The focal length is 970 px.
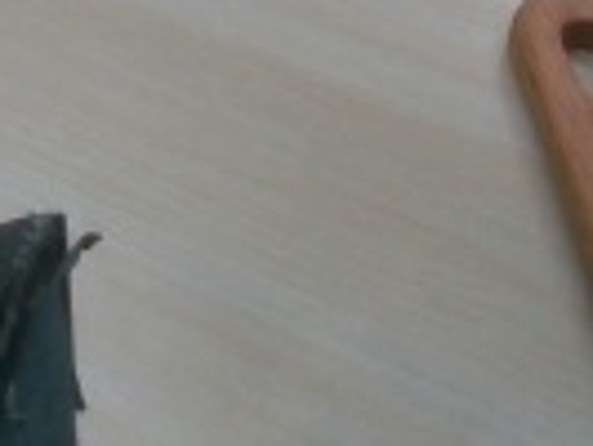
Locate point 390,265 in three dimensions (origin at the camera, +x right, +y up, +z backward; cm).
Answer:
(1.6, -0.7, -16.4)

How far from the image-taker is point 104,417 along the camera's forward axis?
151 mm

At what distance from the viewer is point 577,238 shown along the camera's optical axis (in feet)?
0.544

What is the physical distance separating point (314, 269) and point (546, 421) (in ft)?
0.145

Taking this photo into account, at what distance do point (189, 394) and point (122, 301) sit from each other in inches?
0.82

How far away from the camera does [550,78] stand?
175mm

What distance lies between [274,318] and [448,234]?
3.4 cm

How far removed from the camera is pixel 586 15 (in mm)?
184

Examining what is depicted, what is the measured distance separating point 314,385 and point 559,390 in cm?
3.8

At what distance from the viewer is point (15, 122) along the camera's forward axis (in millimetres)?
182

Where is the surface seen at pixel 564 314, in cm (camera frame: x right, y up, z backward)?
(4.3, -1.5, -15.9)

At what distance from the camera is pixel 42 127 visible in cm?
18.2

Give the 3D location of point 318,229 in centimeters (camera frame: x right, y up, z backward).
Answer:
(0.4, -0.1, -16.8)

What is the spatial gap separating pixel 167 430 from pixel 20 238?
68 mm

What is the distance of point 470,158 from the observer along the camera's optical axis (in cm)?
17.6

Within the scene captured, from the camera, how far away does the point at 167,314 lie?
0.160m

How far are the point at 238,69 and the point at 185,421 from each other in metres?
0.072

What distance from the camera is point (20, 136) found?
0.180 metres
